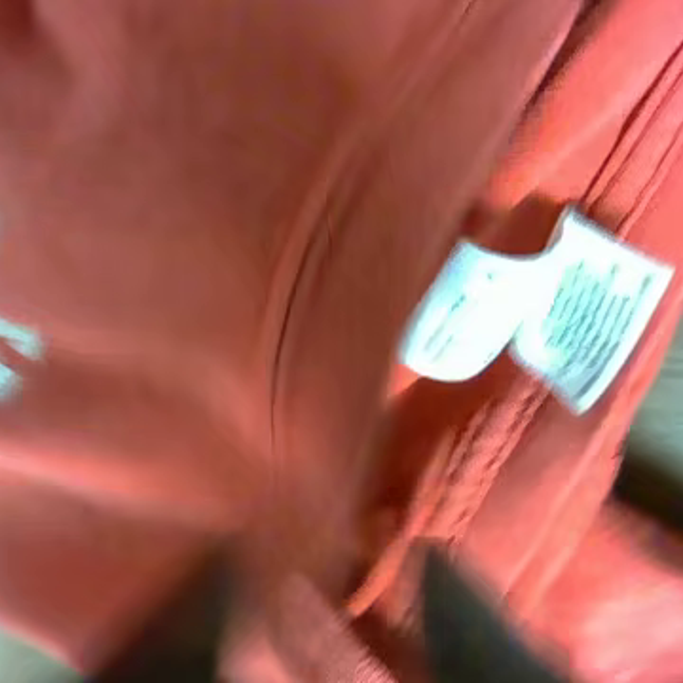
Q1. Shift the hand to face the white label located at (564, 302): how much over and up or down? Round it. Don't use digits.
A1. Two inches right, one inch up.

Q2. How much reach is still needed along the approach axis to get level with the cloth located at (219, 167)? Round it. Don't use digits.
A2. Four inches.

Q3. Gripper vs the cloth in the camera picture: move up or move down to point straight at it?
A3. Up.

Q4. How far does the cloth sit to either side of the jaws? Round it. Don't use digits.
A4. One inch left.

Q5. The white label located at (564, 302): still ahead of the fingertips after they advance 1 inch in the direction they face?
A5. Yep.

